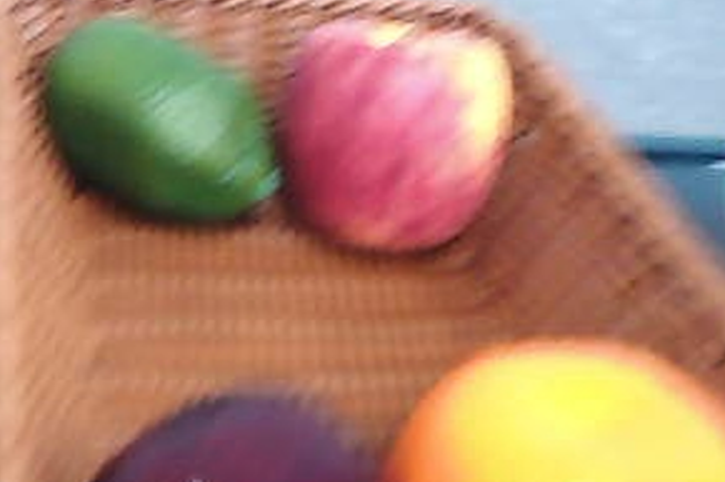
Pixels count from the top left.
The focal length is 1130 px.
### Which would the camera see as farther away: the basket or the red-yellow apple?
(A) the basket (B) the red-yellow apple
B

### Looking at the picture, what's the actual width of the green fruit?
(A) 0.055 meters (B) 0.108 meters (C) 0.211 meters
A

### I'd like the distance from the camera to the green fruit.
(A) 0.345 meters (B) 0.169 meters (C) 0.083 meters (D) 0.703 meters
A

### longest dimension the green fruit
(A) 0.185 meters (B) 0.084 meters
B

